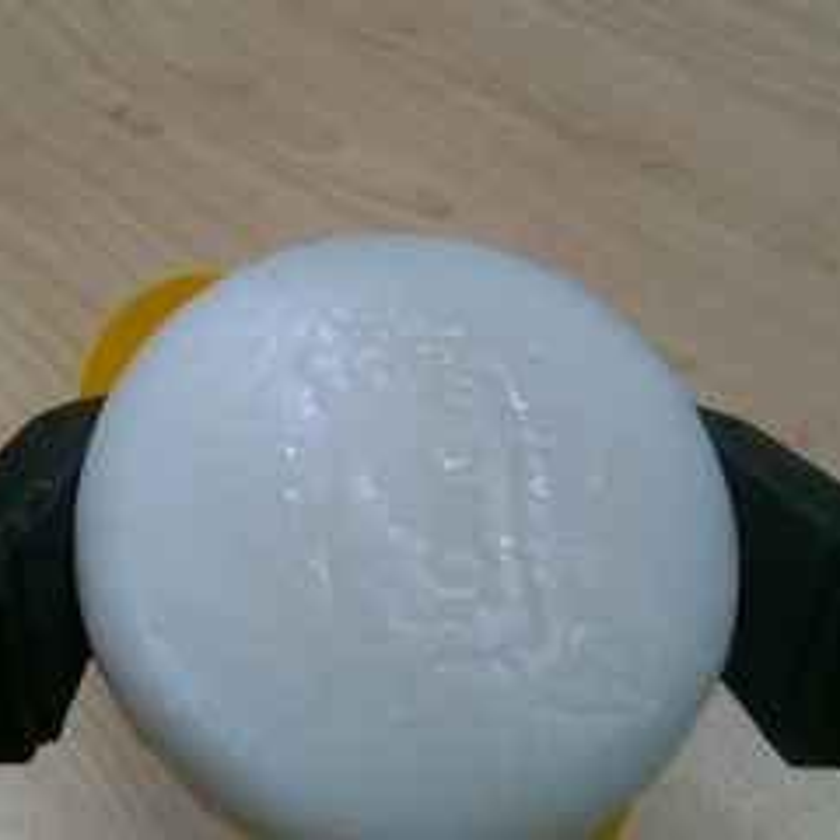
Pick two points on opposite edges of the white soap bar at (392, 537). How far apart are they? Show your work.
True size ~ 6.3 cm
Opposite edges: (78, 537), (733, 537)
Size in pixels = 733 - 78 = 655 px
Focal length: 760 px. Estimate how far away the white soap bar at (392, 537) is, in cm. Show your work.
Depth = focal length * true size / size in pixels = 760 * 6.3 / 655 = 7.3 cm
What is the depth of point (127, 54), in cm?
28.4
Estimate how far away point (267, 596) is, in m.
0.07
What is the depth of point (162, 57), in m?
0.28
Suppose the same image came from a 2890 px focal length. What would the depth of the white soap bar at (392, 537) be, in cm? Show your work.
Depth = focal length * true size / size in pixels = 2890 * 6.3 / 655 = 27.8 cm
